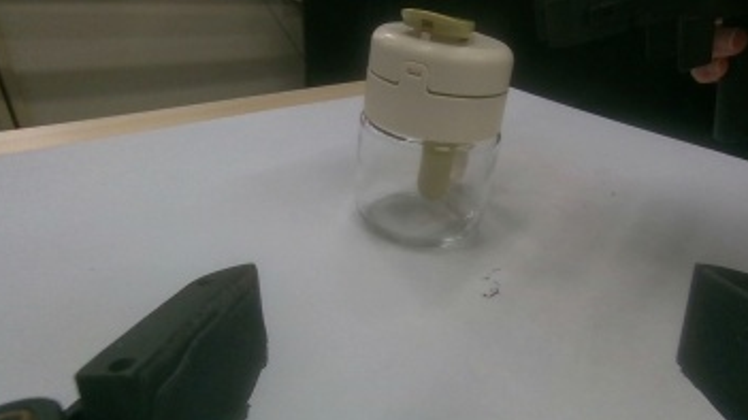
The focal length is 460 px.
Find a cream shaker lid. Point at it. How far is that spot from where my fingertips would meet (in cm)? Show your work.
Where the fingertips would meet: at (463, 284), depth ≈ 11.4 cm
Cream shaker lid: at (437, 67), depth ≈ 22.5 cm
Ahead = object depth - fingertip depth = 22.5 - 11.4 = 11.1 cm
Right of the fingertips ≈ -0.3 cm
Down from the fingertips ≈ -9.8 cm
Straight-line distance = √(ahead² + right² + down²) = √(11.1² + (-0.3)² + (-9.8)²) = 14.8 cm
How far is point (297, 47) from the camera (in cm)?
170.4
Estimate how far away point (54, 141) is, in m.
0.373
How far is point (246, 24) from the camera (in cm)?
151.3
